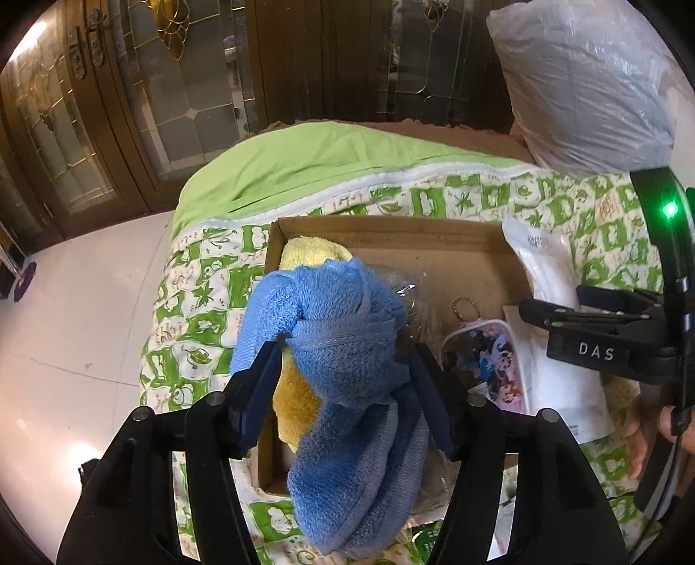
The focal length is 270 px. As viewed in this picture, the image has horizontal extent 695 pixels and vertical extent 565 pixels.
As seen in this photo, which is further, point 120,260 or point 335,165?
point 120,260

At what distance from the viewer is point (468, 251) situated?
24.5 centimetres

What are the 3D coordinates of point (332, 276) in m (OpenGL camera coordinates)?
(-0.005, 0.004, -0.125)

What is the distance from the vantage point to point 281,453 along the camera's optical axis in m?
0.159

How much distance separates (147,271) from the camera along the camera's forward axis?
2.639ft

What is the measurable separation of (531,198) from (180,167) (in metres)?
1.146

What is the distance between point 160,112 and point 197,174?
74.2 cm

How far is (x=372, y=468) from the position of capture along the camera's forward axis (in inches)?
4.38

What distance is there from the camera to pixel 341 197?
0.271m

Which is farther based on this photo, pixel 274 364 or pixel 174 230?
pixel 174 230

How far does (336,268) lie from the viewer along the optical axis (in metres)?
0.129

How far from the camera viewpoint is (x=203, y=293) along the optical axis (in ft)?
0.755

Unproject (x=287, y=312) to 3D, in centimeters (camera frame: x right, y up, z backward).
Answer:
(-2.6, -1.3, -12.1)

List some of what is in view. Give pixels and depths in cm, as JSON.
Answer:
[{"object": "yellow towel", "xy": [304, 257], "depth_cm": 19.7}, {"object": "open cardboard box", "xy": [391, 230], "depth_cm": 22.6}, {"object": "green-and-white quilt", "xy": [434, 195], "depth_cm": 27.9}, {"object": "small cartoon-printed pouch", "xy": [491, 364], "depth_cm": 16.9}, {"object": "rolled blue towel", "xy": [342, 330], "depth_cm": 11.4}]

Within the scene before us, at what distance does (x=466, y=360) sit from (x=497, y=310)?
76 mm

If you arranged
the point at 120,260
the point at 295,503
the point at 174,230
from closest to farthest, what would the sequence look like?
the point at 295,503, the point at 174,230, the point at 120,260

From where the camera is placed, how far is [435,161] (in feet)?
0.904

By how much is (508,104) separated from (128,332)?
5.302ft
